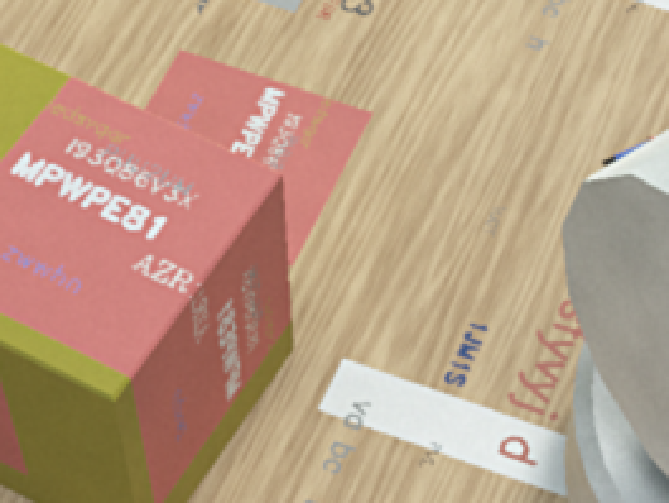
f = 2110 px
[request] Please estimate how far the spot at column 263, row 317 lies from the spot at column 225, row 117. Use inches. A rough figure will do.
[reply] approximately 4 in
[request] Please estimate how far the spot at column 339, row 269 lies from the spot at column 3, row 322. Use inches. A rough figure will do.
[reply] approximately 5 in
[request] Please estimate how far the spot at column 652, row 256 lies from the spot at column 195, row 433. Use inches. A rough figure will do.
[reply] approximately 5 in
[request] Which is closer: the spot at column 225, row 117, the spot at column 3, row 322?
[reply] the spot at column 3, row 322
